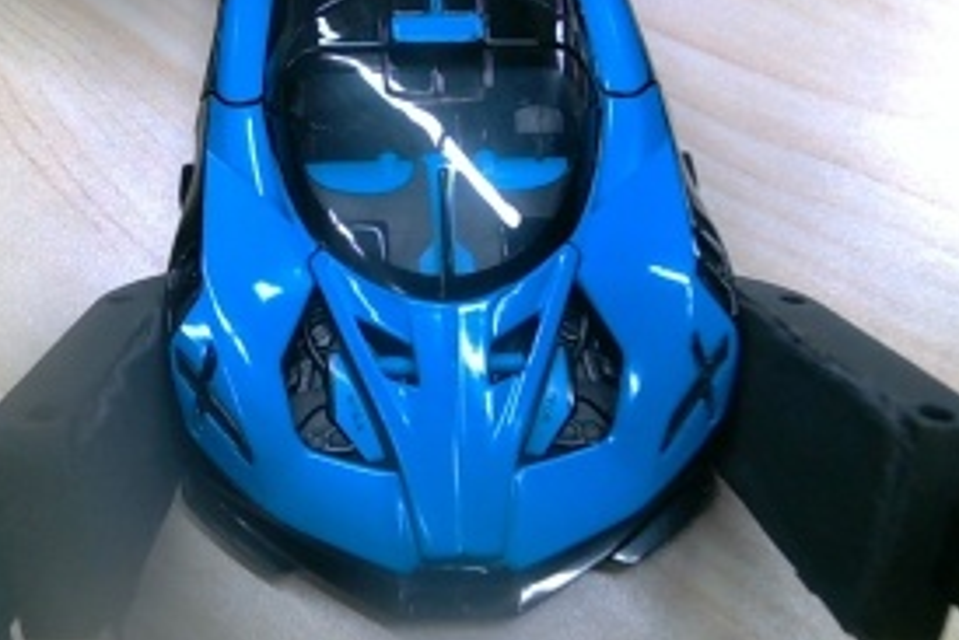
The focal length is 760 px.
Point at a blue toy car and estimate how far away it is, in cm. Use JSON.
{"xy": [453, 281], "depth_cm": 7.8}
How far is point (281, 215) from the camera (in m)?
0.082
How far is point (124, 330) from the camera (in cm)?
7.7
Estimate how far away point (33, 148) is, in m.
0.129
